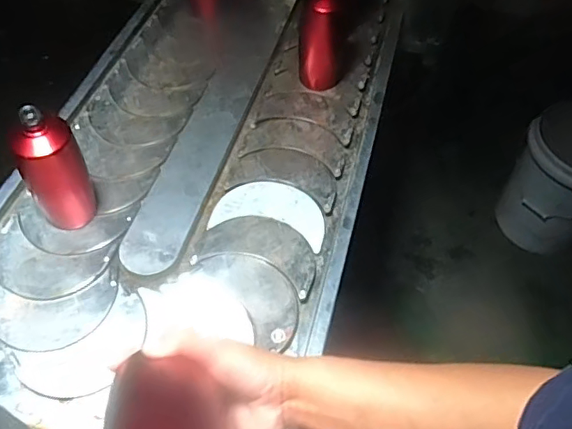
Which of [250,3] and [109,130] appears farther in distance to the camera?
[250,3]

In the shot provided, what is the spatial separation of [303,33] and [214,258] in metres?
0.442

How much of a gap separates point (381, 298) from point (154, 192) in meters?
0.927

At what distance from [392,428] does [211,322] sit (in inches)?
16.03

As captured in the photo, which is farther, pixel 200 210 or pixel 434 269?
pixel 434 269

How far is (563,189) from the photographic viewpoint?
4.976 ft

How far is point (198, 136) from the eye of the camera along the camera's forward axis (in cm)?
92.3

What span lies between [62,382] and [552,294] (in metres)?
1.438

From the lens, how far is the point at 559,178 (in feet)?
4.941

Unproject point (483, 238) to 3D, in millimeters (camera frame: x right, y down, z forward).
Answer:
(622, 77, 1708)

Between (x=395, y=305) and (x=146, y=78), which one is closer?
(x=146, y=78)

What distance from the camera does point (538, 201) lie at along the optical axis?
157.9cm

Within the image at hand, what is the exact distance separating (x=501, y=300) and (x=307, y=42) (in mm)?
1074

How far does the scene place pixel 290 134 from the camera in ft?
3.129

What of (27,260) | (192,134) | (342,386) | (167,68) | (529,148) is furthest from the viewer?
(529,148)

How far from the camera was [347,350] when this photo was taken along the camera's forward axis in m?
1.508

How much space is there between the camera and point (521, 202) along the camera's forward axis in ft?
5.332

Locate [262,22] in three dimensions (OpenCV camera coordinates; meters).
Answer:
(-0.049, -0.395, 1.110)

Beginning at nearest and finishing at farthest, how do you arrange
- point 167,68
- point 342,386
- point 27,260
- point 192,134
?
point 342,386 → point 27,260 → point 192,134 → point 167,68

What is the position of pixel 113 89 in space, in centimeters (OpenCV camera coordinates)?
(-31.9, -23.0, 98.6)

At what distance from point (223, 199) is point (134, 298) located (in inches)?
8.32

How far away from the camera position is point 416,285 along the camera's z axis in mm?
1608

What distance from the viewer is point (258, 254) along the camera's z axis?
0.802 meters
